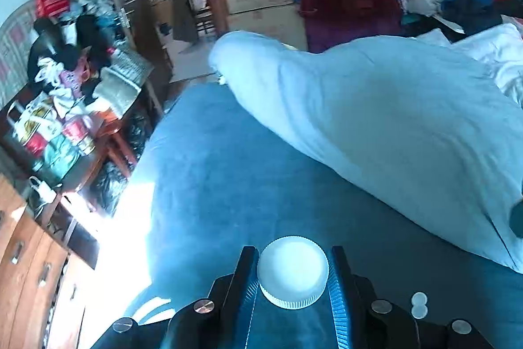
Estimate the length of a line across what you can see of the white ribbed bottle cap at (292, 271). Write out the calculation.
Real size ≈ 3.4 cm
Endpoints: (292, 236), (292, 309)
Size in the image = 309 - 236 = 73 px
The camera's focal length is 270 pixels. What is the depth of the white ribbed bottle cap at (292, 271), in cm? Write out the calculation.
Depth = focal length × real size / size in the image = 270 × 3.4 / 73 = 12.6 cm
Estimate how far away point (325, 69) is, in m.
0.931
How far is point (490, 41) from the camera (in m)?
0.888
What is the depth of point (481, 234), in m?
0.512
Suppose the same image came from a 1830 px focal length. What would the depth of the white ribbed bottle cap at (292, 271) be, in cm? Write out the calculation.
Depth = focal length × real size / size in the image = 1830 × 3.4 / 73 = 85.2 cm
